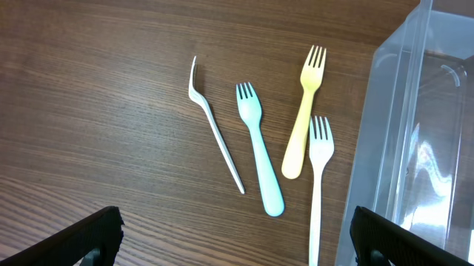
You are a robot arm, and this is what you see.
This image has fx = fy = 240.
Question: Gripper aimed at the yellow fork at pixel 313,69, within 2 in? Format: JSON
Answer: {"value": false}

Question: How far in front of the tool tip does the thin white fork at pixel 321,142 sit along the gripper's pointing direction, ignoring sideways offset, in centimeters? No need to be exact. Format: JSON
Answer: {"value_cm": 16}

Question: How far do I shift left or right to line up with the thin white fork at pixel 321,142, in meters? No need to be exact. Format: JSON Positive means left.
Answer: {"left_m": -0.09}

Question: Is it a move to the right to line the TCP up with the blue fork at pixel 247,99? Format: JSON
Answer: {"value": true}

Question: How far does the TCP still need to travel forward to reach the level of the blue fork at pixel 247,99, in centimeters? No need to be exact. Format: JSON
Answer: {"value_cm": 19}

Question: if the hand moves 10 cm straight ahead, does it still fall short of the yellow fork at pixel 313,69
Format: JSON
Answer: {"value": true}

